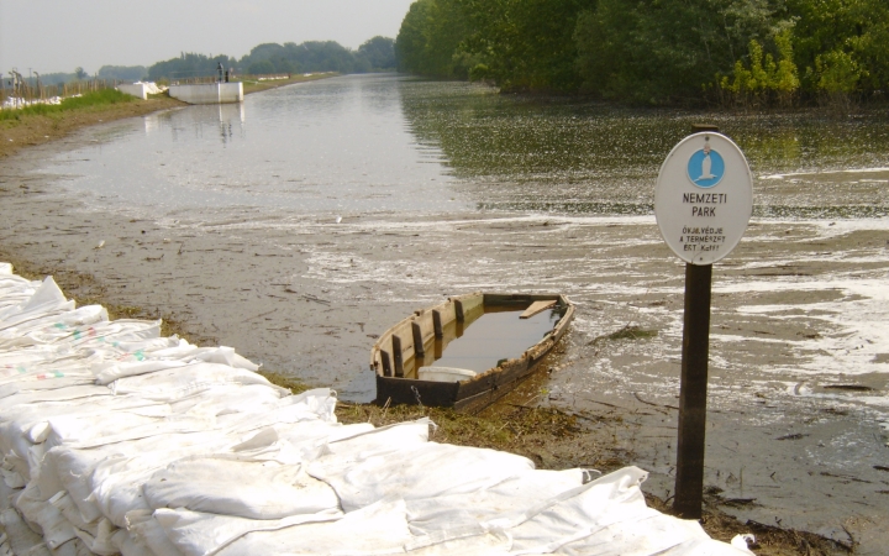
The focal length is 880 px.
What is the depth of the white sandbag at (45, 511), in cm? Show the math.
Endpoints: (22, 490), (66, 542)
Physical size ≈ 32.5 cm
Size in pixels = √((66 − 22)² + (542 − 490)²) = 68 px
Distance = focal length × physical size ÷ size in pixels = 880 × 32.5 ÷ 68 = 420.6 cm
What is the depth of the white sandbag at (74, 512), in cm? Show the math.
Endpoints: (48, 499), (96, 534)
Physical size ≈ 27.8 cm
Size in pixels = √((96 − 48)² + (534 − 499)²) = 59 px
Distance = focal length × physical size ÷ size in pixels = 880 × 27.8 ÷ 59 = 414.6 cm
